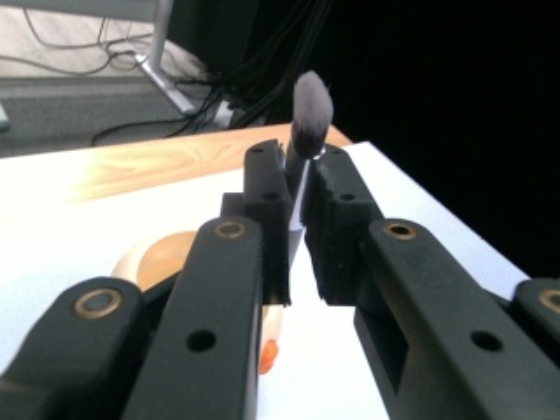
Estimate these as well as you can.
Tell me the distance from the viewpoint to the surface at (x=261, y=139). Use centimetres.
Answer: 60.4
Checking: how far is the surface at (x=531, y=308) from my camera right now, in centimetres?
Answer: 6.1
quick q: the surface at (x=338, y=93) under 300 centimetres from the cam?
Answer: Yes.
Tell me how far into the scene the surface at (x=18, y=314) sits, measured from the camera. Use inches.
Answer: 9.9
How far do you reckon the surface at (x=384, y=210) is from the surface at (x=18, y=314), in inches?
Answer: 17.6
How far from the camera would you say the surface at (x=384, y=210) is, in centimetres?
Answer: 54.9
